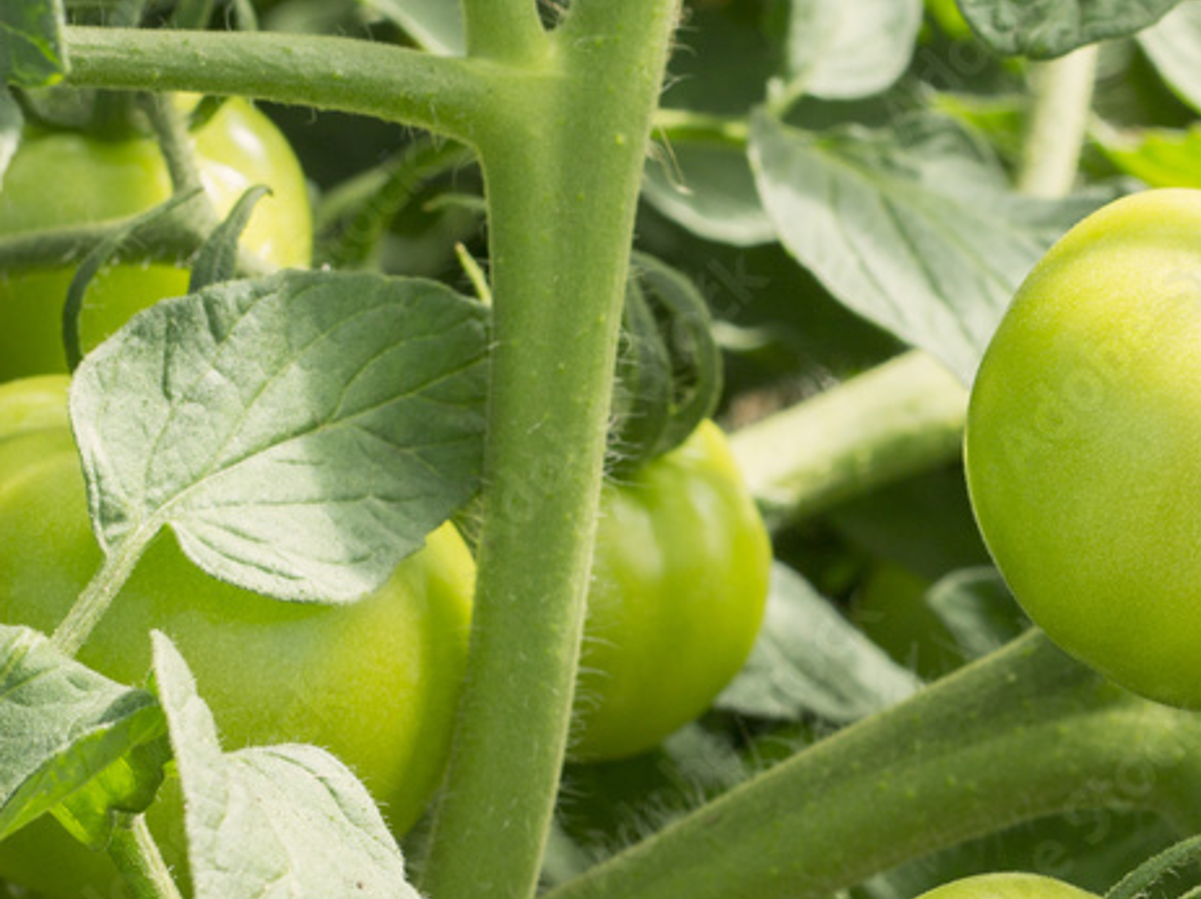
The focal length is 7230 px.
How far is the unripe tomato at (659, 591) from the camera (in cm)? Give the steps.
Edge pixels: (702, 424), (661, 741)
Actual span ≈ 4.0 cm
Apparent span = √((702 - 661)² + (741 - 424)²) = 320 px
Depth = focal length × actual span / apparent span = 7230 × 4.0 / 320 = 90.4 cm
